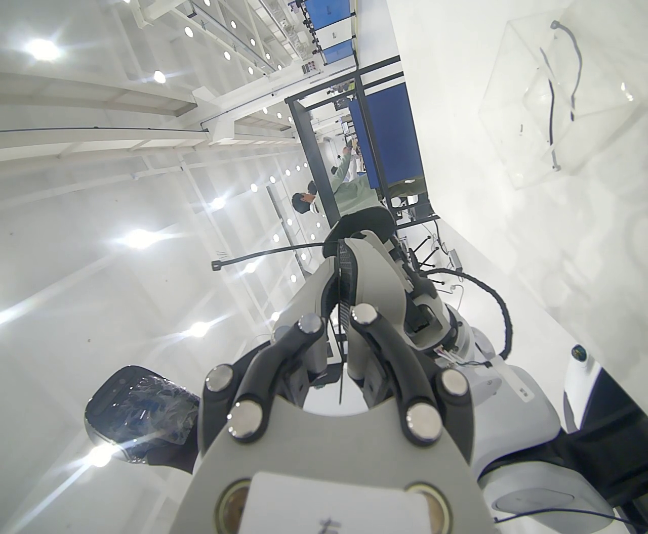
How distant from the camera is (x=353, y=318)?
87mm

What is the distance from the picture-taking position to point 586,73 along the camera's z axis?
14.4 centimetres

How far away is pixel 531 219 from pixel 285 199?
6.780 m

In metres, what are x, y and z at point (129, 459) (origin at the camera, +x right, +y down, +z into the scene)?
(-0.413, 0.415, 0.444)

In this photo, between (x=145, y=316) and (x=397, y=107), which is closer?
(x=397, y=107)

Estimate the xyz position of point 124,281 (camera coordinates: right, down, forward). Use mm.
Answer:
(-2670, 321, 2979)

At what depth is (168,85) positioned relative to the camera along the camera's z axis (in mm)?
3621

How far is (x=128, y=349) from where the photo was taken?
2.877m

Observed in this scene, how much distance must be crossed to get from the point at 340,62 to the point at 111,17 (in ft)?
13.682

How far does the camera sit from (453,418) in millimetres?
61

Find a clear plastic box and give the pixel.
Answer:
(558, 100)

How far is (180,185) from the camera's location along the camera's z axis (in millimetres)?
4010

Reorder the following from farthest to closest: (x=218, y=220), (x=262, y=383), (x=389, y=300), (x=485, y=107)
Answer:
(x=218, y=220)
(x=485, y=107)
(x=389, y=300)
(x=262, y=383)

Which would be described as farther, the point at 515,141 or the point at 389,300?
the point at 515,141

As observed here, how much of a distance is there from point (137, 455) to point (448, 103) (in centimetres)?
87.9

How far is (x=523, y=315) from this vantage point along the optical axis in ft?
4.910

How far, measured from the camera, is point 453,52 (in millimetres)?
320

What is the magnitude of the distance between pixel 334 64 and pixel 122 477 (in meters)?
7.742
